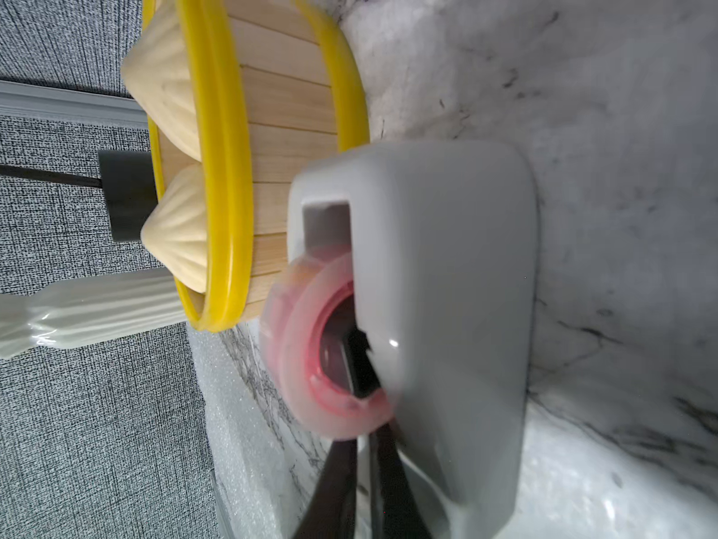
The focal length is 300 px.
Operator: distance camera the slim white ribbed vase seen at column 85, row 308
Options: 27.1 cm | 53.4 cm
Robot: 27.1 cm
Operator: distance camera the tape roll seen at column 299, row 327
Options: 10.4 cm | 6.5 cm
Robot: 6.5 cm
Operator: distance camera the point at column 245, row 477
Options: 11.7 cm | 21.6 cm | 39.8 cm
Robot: 39.8 cm
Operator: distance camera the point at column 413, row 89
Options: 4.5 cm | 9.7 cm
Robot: 9.7 cm
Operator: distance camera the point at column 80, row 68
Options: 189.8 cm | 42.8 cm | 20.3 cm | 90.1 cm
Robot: 42.8 cm
